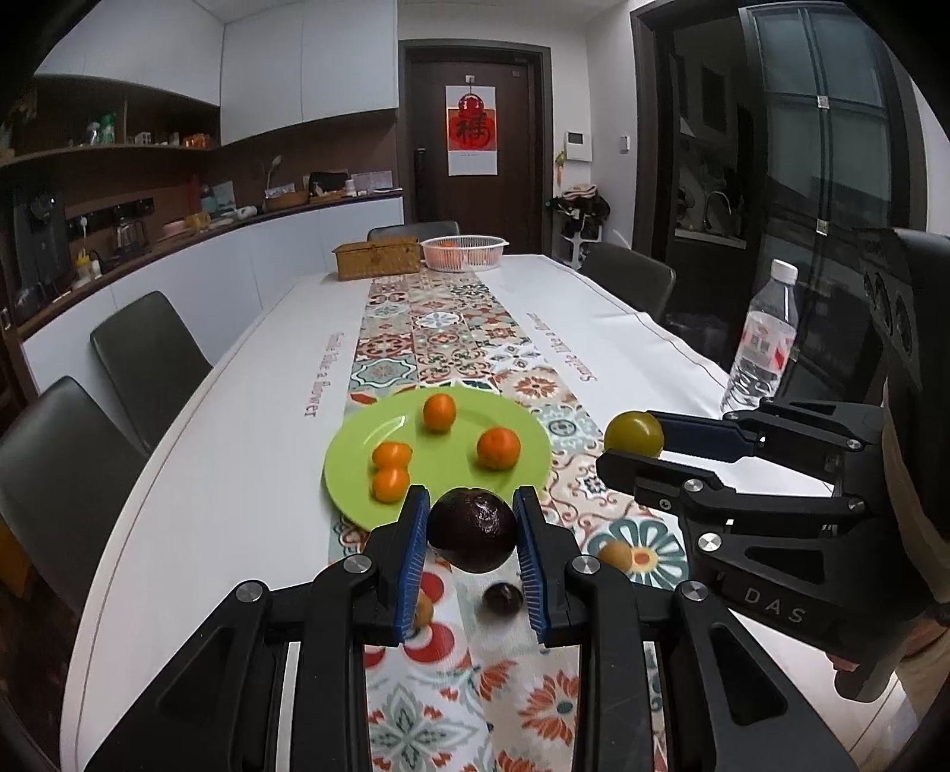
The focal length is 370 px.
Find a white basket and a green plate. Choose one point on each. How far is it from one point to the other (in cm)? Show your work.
White basket: at (462, 252), depth ~ 96.8 cm
Green plate: at (521, 468), depth ~ 33.1 cm
Gap across the image ~ 49.1 cm
Depth gap = 96.8 - 33.1 = 63.7 cm
Total distance = sqrt(gap across the image**2 + depth gap**2) = sqrt(49.1**2 + 63.7**2) = 80.4 cm
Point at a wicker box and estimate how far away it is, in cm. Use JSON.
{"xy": [374, 257], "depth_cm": 98.6}
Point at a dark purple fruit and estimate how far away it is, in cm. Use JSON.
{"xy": [472, 530], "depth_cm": 10.5}
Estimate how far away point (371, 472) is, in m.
0.34
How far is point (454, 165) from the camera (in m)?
2.04
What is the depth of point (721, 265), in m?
1.90
